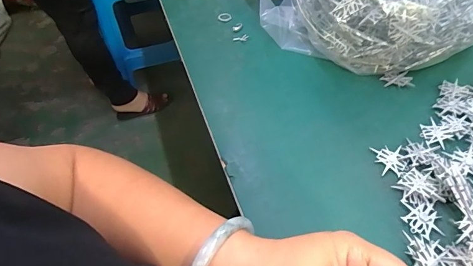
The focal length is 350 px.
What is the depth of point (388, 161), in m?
0.35
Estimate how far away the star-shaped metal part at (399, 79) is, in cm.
43.5
